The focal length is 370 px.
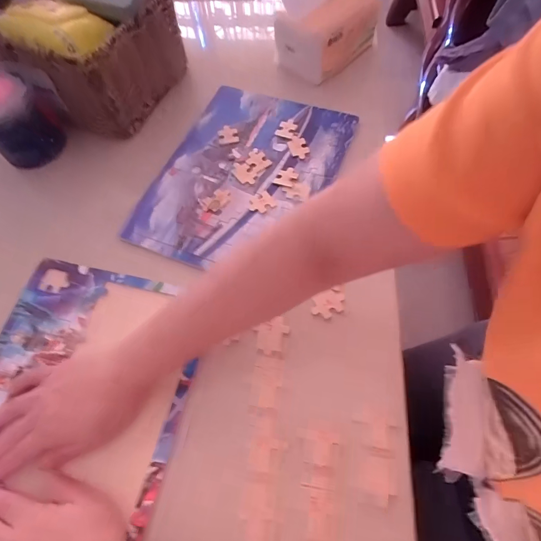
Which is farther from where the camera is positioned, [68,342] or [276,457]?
[68,342]

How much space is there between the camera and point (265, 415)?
1.151ft

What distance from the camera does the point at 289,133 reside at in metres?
0.515

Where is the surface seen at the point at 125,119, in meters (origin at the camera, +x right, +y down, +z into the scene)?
(-0.197, -0.206, 0.508)

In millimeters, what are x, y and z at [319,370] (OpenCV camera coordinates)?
(48, 100, 372)

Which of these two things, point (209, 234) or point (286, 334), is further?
point (209, 234)

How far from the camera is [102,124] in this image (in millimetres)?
504

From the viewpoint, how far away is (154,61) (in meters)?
0.519

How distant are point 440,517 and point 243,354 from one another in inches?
10.30

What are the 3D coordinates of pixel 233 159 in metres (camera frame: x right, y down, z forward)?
(-0.050, -0.148, 0.498)

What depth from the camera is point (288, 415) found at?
0.352 meters

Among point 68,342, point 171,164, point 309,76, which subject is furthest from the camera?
point 309,76

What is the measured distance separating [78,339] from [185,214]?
0.184 m

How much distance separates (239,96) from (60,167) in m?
0.277

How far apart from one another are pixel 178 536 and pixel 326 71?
0.584 metres

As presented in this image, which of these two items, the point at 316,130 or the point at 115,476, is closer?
the point at 115,476

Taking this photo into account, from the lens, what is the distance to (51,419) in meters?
0.327

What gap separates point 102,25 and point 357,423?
55.3 centimetres

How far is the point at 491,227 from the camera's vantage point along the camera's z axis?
0.726ft

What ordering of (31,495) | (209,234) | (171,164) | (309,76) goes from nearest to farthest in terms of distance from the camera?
1. (31,495)
2. (209,234)
3. (171,164)
4. (309,76)

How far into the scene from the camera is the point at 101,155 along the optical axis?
547 mm

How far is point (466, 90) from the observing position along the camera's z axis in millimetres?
210

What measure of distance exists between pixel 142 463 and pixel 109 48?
0.461 m
